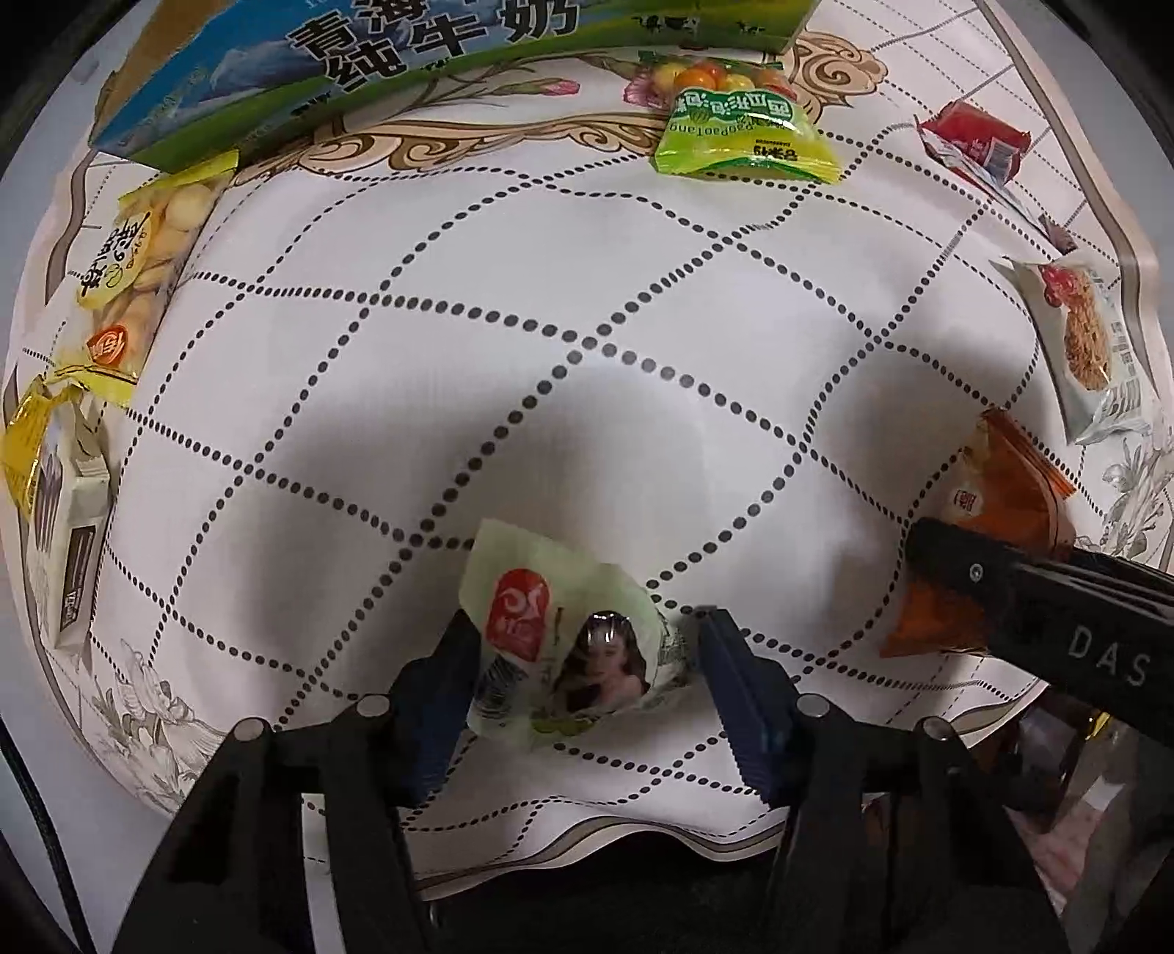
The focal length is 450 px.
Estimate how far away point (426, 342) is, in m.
0.091
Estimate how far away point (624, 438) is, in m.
0.091
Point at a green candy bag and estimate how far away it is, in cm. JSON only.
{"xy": [760, 130], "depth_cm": 11.3}
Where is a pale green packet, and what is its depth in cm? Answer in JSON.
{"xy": [577, 643], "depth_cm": 8.6}
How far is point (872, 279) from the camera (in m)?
0.107
